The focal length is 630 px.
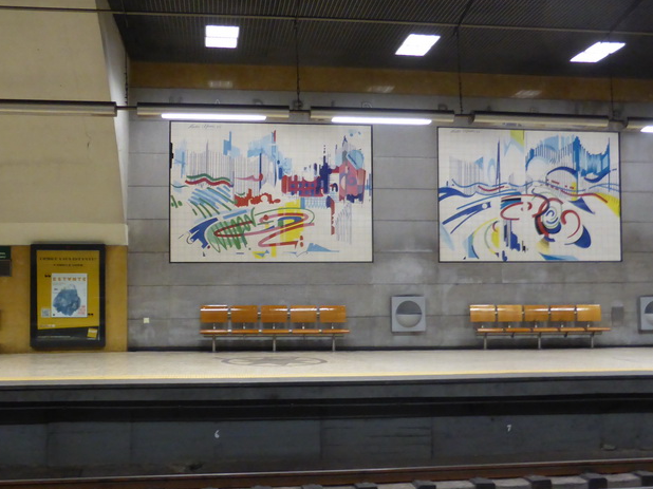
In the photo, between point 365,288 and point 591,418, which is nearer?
point 591,418

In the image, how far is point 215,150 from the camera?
10044 mm

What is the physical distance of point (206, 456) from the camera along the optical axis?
678 centimetres

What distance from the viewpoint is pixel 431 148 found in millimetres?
10453

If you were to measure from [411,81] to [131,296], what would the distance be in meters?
5.66

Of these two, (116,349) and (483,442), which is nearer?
(483,442)

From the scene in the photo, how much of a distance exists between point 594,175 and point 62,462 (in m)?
9.10

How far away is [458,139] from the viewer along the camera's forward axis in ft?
34.5

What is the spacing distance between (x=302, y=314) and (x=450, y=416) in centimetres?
333

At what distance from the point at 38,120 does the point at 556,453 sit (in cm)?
784

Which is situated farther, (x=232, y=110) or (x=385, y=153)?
(x=385, y=153)

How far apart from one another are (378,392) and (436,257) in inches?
158

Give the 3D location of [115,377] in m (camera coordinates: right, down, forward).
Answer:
(-2.26, 1.43, 6.75)

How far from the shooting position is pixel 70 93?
8.43m

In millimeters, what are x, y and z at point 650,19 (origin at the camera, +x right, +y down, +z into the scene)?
(4274, -2966, 8383)

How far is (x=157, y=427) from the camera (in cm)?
679

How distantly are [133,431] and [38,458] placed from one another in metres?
1.03

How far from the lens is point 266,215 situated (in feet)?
33.0

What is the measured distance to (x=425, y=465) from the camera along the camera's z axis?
6648 millimetres

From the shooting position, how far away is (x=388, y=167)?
10.3 metres

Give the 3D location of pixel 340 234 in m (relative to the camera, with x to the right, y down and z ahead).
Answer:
(0.23, -0.15, 10.17)
